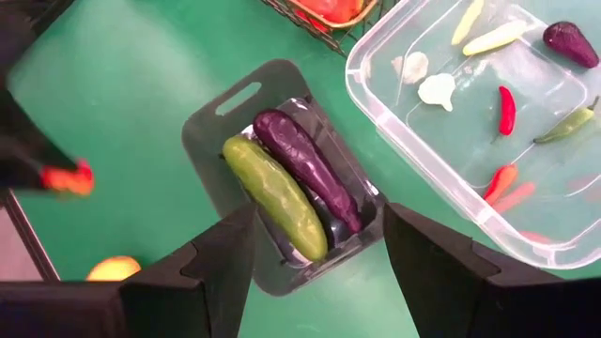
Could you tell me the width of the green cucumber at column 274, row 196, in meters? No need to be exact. It's about 0.04 m across.
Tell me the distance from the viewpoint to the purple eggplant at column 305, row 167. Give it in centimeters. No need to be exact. I'd say 32 cm.
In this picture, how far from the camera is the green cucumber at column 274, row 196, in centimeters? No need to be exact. The camera is 32 cm from the green cucumber at column 274, row 196.
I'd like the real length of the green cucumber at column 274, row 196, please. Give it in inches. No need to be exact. About 6 in.
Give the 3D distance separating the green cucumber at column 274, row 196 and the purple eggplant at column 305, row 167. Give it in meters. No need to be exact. About 0.04 m, straight-line.
